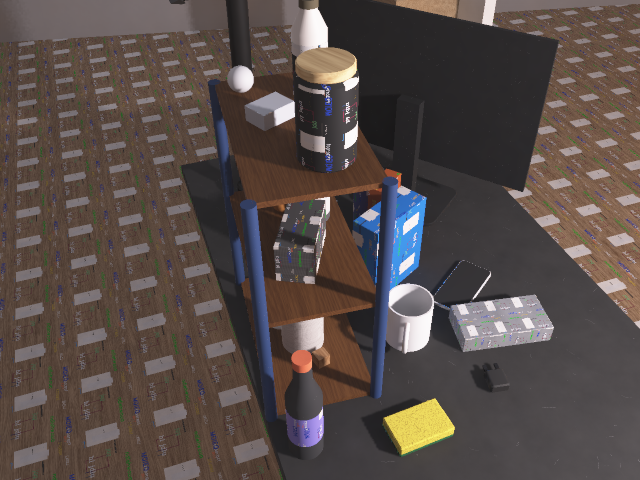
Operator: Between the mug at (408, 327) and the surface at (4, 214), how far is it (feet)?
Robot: approx. 7.5 feet
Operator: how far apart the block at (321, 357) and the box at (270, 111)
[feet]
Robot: approx. 1.6 feet
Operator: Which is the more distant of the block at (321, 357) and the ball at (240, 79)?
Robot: the block
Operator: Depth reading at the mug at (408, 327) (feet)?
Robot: approx. 3.9 feet
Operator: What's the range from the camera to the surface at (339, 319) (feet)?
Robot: approx. 4.3 feet
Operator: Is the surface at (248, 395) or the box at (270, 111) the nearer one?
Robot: the box at (270, 111)
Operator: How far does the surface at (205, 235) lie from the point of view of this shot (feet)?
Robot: approx. 5.0 feet
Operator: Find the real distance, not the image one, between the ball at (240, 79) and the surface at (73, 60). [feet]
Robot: approx. 11.2 feet
